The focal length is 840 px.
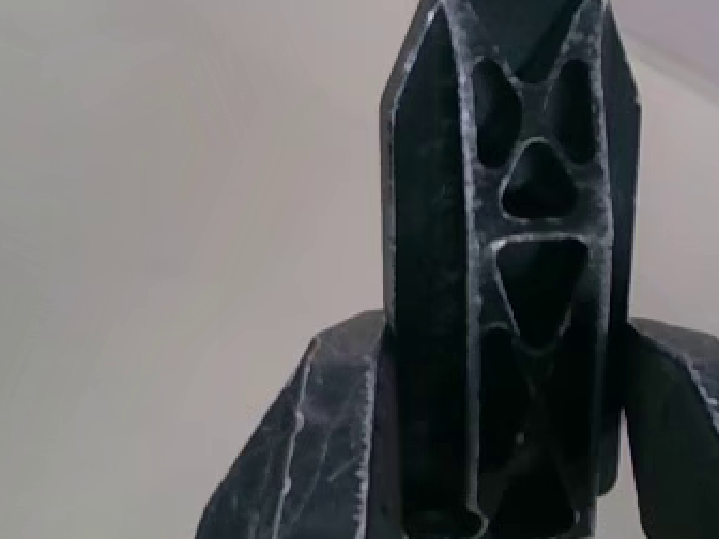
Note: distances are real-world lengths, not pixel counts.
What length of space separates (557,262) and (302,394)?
1.11 inches

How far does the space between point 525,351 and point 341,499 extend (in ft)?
0.092

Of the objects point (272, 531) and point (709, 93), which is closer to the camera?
point (272, 531)

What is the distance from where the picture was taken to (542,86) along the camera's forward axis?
8.2cm

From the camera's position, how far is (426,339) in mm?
84

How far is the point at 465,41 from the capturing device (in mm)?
82

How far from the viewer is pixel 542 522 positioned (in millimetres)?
88

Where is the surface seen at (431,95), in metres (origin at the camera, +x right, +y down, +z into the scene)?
(0.007, -0.017, 0.082)

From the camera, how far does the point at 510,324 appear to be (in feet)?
0.273

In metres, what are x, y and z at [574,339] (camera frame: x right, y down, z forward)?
(0.022, 0.007, 0.084)

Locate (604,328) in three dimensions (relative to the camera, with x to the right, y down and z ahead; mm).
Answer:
(25, 6, 84)

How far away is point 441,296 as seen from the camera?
8.3 centimetres

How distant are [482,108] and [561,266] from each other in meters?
0.018

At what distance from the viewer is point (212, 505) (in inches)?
2.66

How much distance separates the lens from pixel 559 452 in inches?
3.40

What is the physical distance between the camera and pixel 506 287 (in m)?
0.082

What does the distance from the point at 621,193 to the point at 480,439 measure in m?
0.029

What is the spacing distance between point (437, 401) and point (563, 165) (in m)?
0.027
